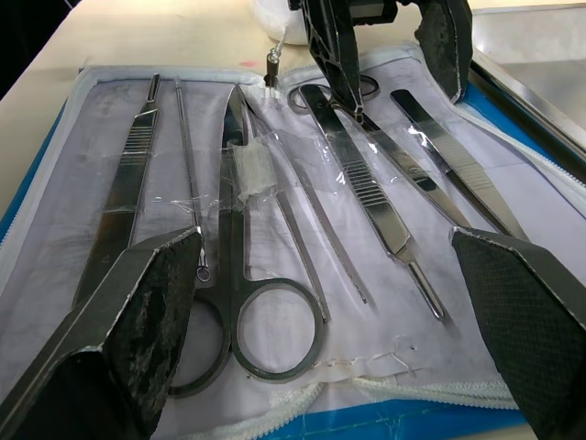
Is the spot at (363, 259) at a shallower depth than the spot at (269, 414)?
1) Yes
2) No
2
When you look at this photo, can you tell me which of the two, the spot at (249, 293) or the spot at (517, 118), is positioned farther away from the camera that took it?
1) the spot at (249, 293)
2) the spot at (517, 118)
2
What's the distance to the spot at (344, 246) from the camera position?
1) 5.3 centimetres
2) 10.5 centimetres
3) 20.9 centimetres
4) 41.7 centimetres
2
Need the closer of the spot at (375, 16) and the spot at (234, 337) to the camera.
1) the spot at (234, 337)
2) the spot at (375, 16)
1
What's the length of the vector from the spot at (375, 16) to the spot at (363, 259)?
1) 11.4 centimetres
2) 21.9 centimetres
1
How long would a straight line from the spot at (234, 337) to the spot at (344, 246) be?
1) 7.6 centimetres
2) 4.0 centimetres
2
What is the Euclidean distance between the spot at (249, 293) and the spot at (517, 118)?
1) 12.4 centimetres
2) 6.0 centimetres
1
